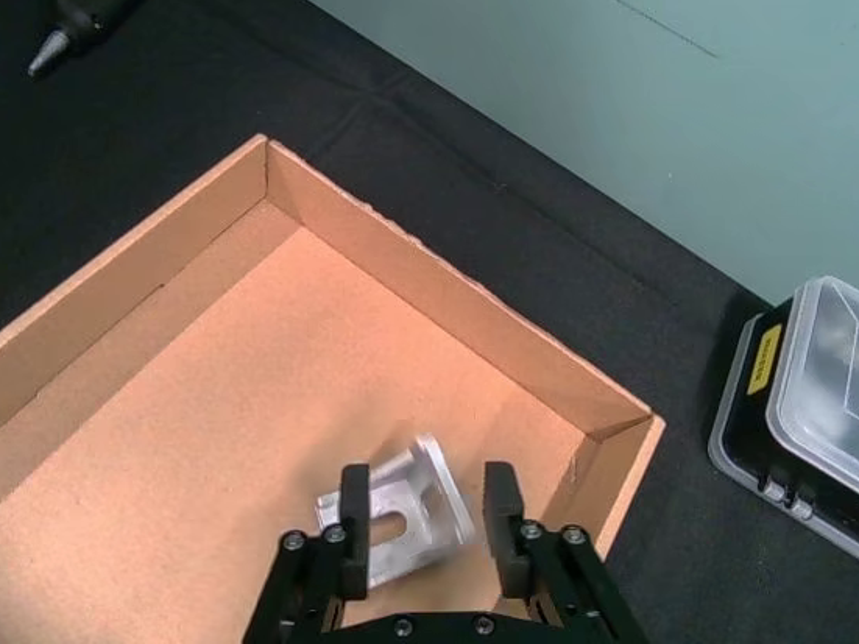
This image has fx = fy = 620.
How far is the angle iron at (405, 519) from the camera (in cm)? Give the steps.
Actual size: about 3.8 cm
Opposite edges: (381, 466), (426, 565)
Size in pixels = sqrt((426 - 381)^2 + (565 - 466)^2) = 109 px
Distance from the camera = focal length * actual size / size in pixels = 620 * 3.8 / 109 = 21.6 cm
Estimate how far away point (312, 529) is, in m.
0.223
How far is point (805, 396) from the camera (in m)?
0.239
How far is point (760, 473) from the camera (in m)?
0.255
